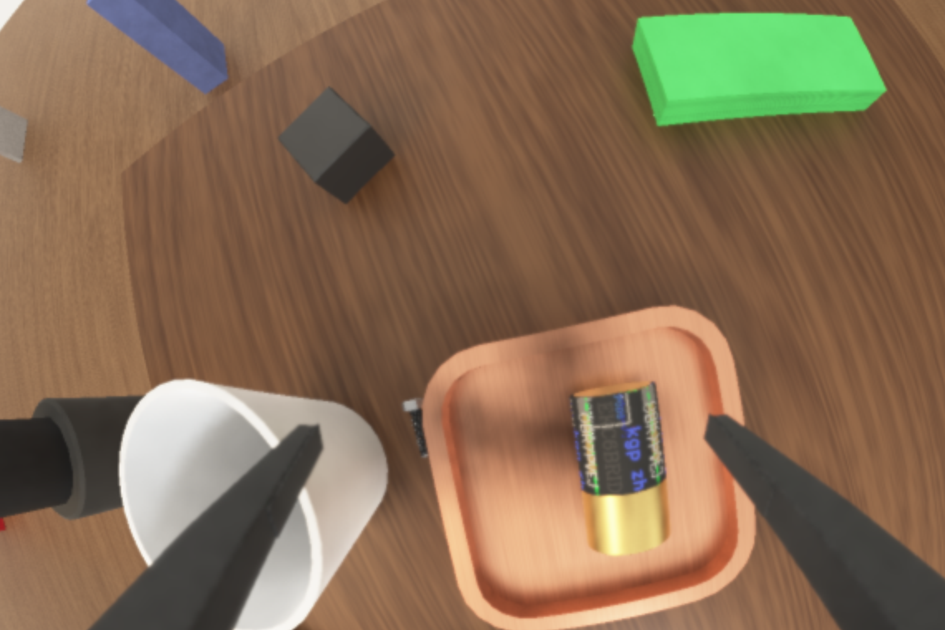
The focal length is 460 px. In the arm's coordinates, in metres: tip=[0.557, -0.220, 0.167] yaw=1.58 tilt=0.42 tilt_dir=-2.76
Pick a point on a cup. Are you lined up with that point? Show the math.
Cup: at (216, 448)
Going straight down, the gripper lands at: (534, 406)
Error right in the picture ≈ -0.129 m
Error up in the picture ≈ -0.021 m
Picture right, in the arm's axes = (cos(yaw), sin(yaw)) = (cos(1.58), sin(1.58)) = (-0.009, 1.000)
Picture up, in the arm's axes = (-sin(yaw), cos(yaw)) = (-1.000, -0.009)
Move = error right × picture right + error up × picture up = -0.129 × (-0.009, 1.000) + (-0.021) × (-1.000, -0.009) = (0.022, -0.129) m
New position = tip + move = (0.557, -0.220) + (0.022, -0.129) = (0.579, -0.349) m
Distance to move = √(0.022² + (-0.129)²) = 0.131 m
Lined up (within 0.02 m)? 0.131 ≥ 0.02, so no
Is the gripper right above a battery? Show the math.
Battery: at (622, 468)
Going straight down, the gripper lands at: (534, 406)
Error right in the picture ≈ 0.032 m
Error up in the picture ≈ -0.019 m
Picture right, in the arm's axes = (cos(yaw), sin(yaw)) = (cos(1.58), sin(1.58)) = (-0.009, 1.000)
Picture up, in the arm's axes = (-sin(yaw), cos(yaw)) = (-1.000, -0.009)
Move = error right × picture right + error up × picture up = 0.032 × (-0.009, 1.000) + (-0.019) × (-1.000, -0.009) = (0.019, 0.032) m
New position = tip + move = (0.557, -0.220) + (0.019, 0.032) = (0.576, -0.188) m
Distance to move = √(0.019² + 0.032²) = 0.037 m
Lined up (within 0.02 m)? 0.037 ≥ 0.02, so no
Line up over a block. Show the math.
Block: at (335, 146)
Going straight down, the gripper lands at: (534, 406)
Error right in the picture ≈ -0.079 m
Error up in the picture ≈ 0.108 m
Picture right, in the arm's axes = (cos(yaw), sin(yaw)) = (cos(1.58), sin(1.58)) = (-0.009, 1.000)
Picture up, in the arm's axes = (-sin(yaw), cos(yaw)) = (-1.000, -0.009)
Move = error right × picture right + error up × picture up = -0.079 × (-0.009, 1.000) + 0.108 × (-1.000, -0.009) = (-0.107, -0.080) m
New position = tip + move = (0.557, -0.220) + (-0.107, -0.080) = (0.450, -0.300) m
Distance to move = √((-0.107)² + (-0.080)²) = 0.134 m
Already lined up (within 0.02 m)? 0.134 ≥ 0.02, so no
